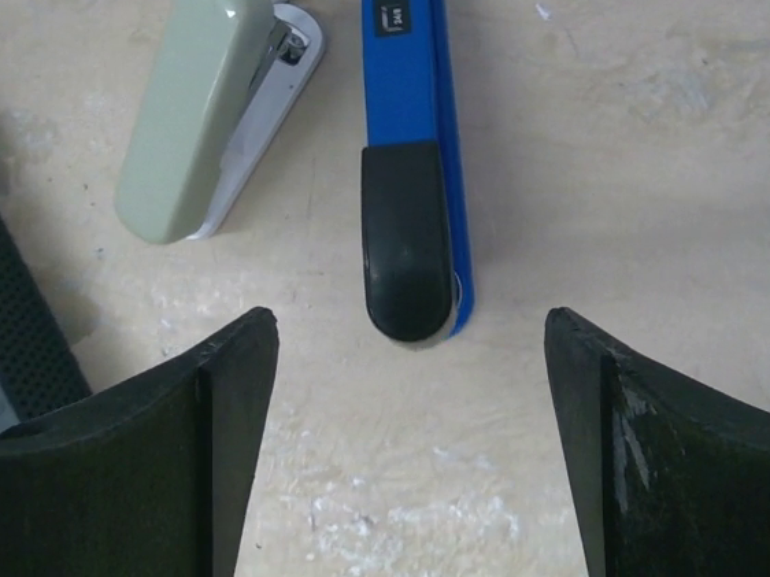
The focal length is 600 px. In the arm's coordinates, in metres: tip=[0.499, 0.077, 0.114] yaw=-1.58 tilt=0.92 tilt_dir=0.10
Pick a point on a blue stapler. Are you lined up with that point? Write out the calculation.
Blue stapler: pixel (415, 228)
Where the gripper would land if lowered straight down: (427, 308)
Gap right in the picture ≈ -0.003 m
Gap up in the picture ≈ 0.025 m
Picture right, in the arm's axes = (cos(yaw), sin(yaw)) = (cos(-1.58), sin(-1.58)) = (-0.009, -1.000)
Picture up, in the arm's axes = (-sin(yaw), cos(yaw)) = (1.000, -0.009)
Move = gap right × picture right + gap up × picture up = -0.003 × (-0.009, -1.000) + 0.025 × (1.000, -0.009) = (0.025, 0.003) m
Goal = tip + move = (0.499, 0.077) + (0.025, 0.003) = (0.524, 0.080) m
Length of the move = √(0.025² + 0.003²) = 0.025 m
Lined up (within 0.02 m)? 0.025 ≥ 0.02, so no
